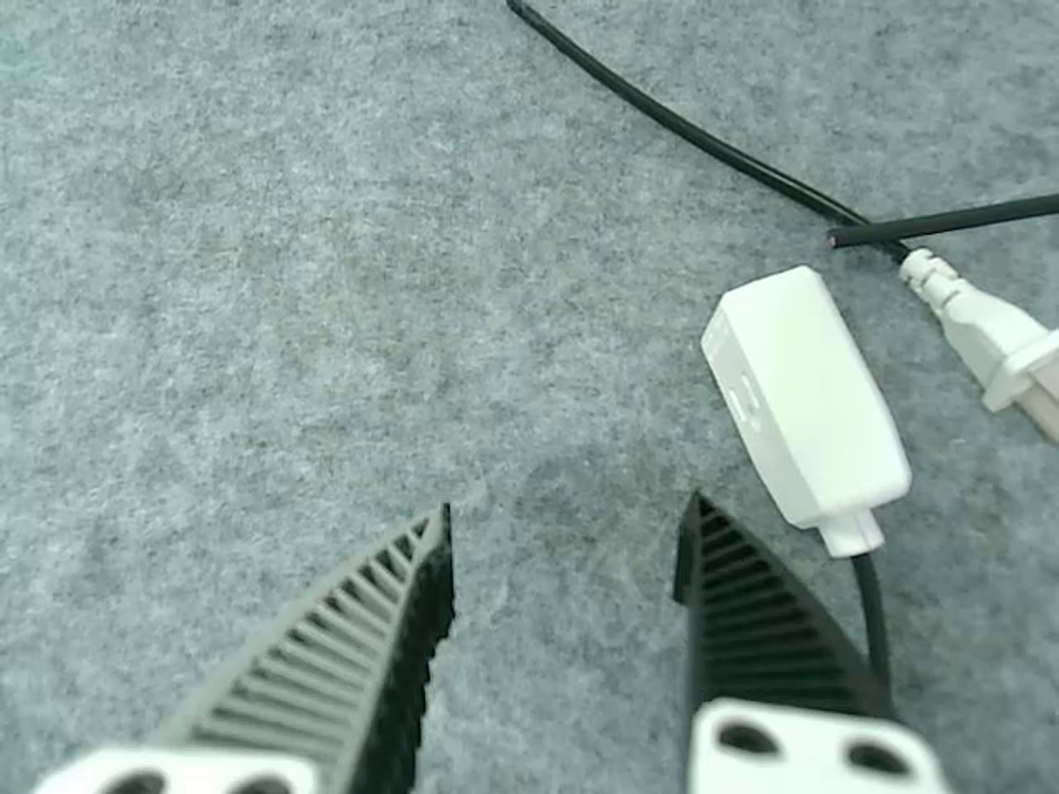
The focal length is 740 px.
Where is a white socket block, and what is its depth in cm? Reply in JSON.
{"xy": [806, 409], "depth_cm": 14.4}
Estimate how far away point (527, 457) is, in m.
0.174
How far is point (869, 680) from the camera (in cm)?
8.4
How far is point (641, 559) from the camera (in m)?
0.165
